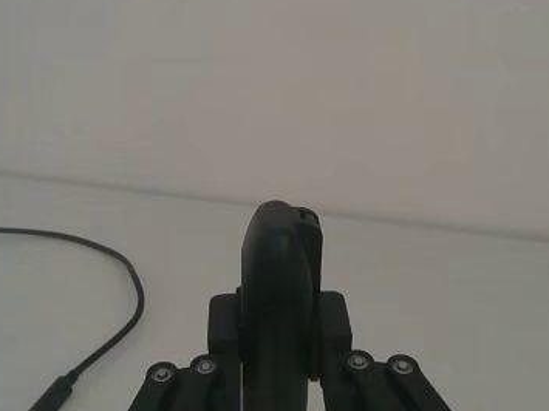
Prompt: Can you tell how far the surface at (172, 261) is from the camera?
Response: 45.2 centimetres

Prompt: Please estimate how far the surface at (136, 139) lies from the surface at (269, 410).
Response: 45.4 centimetres

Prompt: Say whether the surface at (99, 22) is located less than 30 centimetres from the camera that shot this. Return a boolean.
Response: False

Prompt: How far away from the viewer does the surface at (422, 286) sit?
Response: 42.3 centimetres

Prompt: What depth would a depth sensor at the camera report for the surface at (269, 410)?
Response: 16.0 centimetres

